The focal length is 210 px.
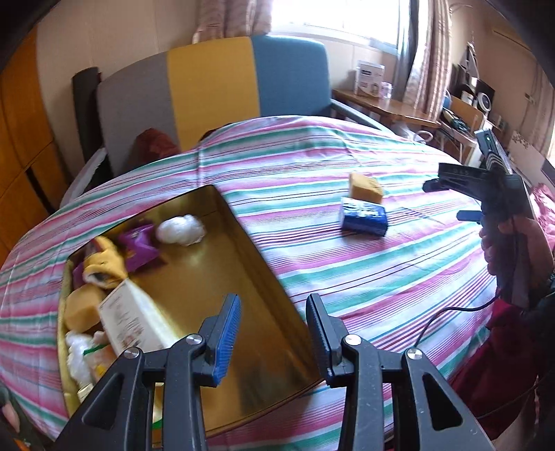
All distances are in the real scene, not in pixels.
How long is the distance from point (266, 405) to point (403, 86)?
6.193ft

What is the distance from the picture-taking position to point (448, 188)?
196mm

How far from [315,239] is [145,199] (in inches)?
12.73

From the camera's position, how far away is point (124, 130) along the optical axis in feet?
2.257

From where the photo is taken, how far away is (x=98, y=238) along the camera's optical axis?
217 mm

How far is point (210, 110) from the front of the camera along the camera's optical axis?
766 millimetres

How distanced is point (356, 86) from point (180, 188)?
47.62 inches

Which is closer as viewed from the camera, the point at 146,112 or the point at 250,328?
the point at 250,328

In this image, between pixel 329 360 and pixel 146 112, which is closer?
pixel 329 360

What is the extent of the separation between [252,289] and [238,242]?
0.064 m

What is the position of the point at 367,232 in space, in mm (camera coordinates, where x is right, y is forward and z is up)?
(139, 292, 14)

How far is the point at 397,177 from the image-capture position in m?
0.410

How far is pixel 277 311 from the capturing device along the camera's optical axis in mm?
216

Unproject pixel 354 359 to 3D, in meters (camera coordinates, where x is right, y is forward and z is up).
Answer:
(0.031, 0.068, -0.045)

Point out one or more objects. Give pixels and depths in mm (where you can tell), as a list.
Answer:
- white box (133,320): 155 mm
- tray (263,273)
- white wad (180,230): 253 mm

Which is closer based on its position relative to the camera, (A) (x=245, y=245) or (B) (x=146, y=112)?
(A) (x=245, y=245)

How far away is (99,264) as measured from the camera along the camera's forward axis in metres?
0.201

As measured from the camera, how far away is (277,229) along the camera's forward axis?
300 millimetres
